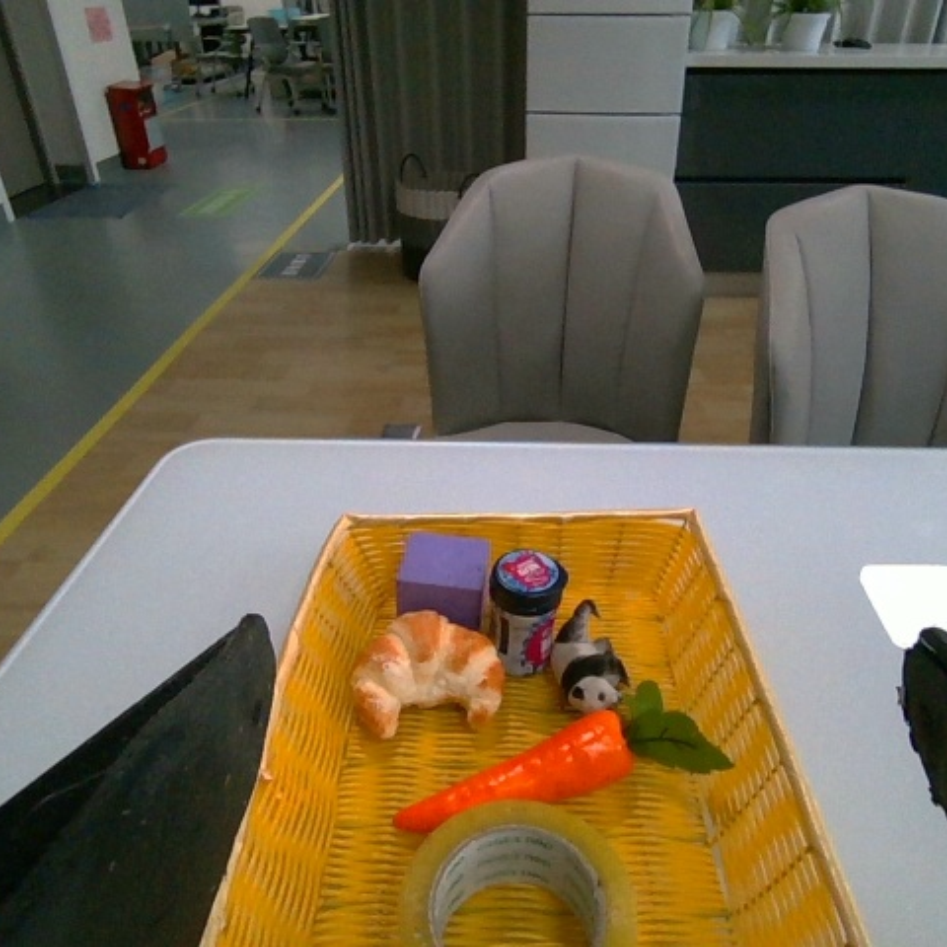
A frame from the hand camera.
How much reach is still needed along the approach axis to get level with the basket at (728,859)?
187 millimetres
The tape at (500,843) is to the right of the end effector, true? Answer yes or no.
no
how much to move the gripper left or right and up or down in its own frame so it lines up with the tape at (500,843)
14 millimetres to the left, 285 millimetres down
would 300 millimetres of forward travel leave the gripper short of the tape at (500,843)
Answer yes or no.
no
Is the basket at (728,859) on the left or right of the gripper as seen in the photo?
right
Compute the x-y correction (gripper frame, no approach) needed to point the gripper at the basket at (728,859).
110 millimetres to the right, 319 millimetres down
